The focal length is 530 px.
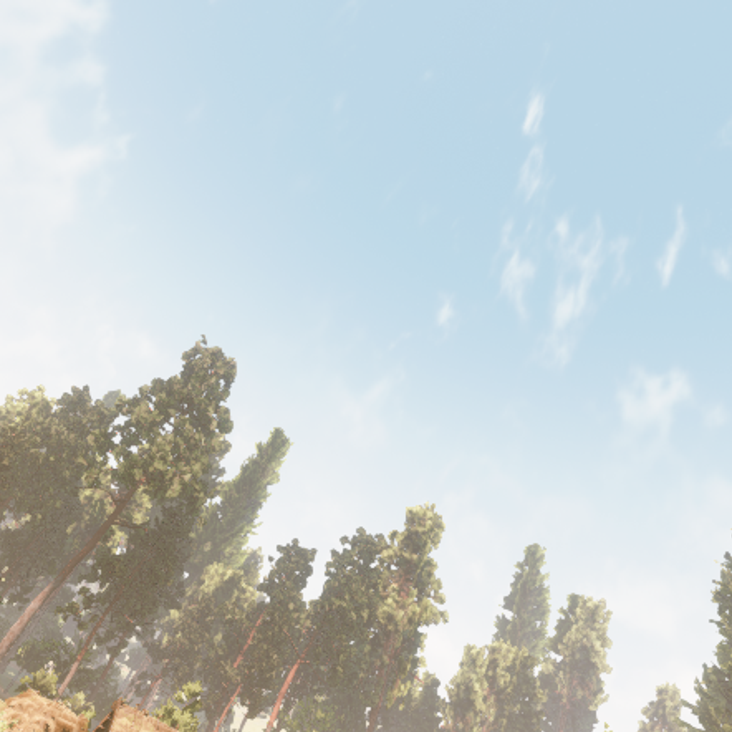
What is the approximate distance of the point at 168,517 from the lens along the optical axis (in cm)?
7232

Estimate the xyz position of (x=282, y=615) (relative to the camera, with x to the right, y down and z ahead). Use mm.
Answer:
(-12765, 37278, 74287)

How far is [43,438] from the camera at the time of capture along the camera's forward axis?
7094cm

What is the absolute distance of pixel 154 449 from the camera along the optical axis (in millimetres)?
68435

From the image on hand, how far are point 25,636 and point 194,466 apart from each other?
3750cm

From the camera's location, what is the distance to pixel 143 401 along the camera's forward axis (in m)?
73.2

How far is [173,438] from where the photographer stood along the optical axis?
70.8 meters

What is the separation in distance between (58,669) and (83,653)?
6.48 metres

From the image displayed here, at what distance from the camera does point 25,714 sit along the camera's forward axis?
93.5ft

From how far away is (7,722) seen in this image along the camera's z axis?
2773cm

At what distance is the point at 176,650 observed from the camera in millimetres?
71090

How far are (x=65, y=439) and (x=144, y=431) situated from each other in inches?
433

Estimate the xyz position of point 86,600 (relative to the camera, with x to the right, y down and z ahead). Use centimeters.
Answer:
(-3478, 2914, 5997)

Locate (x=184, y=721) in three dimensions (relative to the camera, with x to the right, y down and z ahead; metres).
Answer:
(-16.83, 32.77, 44.17)

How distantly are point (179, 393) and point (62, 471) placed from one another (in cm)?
1932

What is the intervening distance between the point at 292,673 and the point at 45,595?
36156mm

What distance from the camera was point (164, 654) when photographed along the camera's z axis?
7160 centimetres

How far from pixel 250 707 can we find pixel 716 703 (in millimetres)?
65758
